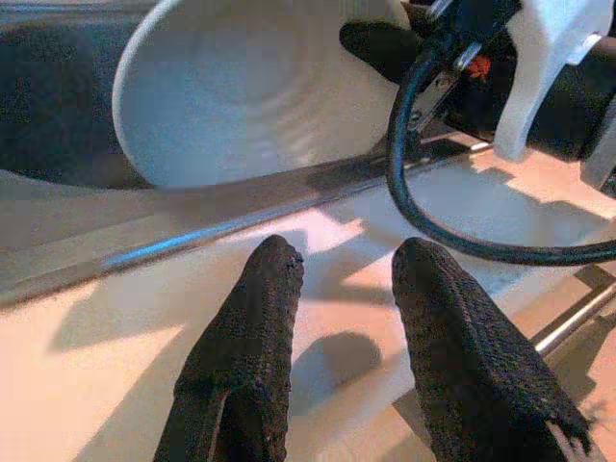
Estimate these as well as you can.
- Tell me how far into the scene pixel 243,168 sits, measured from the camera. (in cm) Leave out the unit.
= 23.4
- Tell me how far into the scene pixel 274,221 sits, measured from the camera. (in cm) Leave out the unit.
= 15.3
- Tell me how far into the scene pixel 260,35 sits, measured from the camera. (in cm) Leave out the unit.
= 18.9
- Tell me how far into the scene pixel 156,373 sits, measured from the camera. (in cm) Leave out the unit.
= 10.4
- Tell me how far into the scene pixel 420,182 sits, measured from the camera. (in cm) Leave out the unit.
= 19.9
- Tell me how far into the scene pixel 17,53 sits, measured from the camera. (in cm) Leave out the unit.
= 35.3
